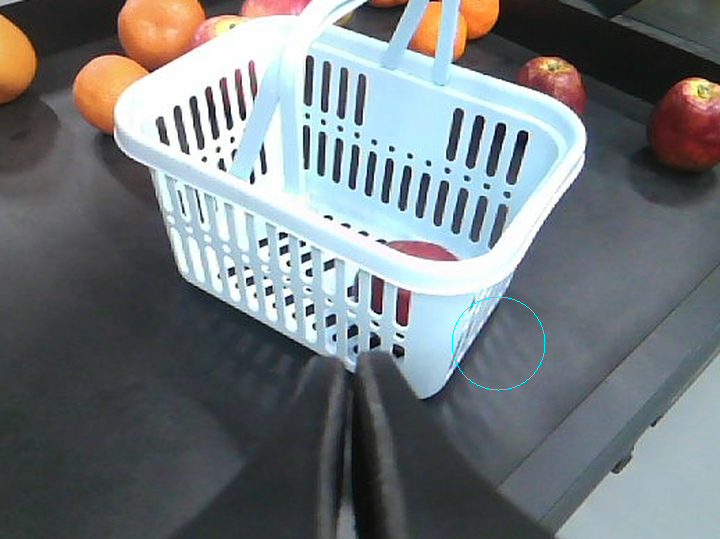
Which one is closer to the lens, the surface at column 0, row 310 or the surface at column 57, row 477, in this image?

surface at column 57, row 477

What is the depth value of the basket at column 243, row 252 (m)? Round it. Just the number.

0.45

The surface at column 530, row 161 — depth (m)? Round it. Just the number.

0.47

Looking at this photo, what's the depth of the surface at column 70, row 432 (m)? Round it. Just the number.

0.44

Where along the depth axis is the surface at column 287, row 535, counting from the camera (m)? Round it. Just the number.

0.07

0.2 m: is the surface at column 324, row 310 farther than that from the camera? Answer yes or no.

yes

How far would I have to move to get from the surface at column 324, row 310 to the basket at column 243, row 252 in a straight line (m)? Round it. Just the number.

0.07

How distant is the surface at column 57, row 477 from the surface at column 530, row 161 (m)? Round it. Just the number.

0.36

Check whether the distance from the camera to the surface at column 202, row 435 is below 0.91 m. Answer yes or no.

yes

